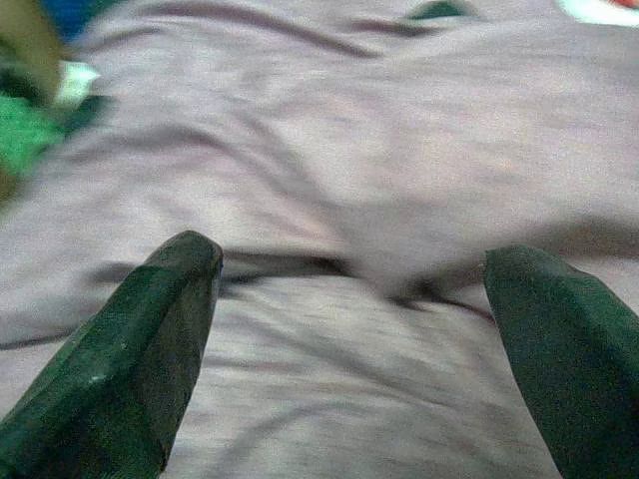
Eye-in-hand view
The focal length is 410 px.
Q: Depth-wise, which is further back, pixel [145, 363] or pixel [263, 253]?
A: pixel [263, 253]
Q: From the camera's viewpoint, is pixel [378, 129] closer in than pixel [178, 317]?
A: nope
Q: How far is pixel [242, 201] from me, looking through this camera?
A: 17.0 centimetres
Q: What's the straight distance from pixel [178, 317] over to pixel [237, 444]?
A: 11.8 centimetres
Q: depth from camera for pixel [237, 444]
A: 16.6 centimetres
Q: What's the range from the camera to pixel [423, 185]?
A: 14.0 centimetres
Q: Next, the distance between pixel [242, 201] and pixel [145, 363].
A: 11.4 centimetres
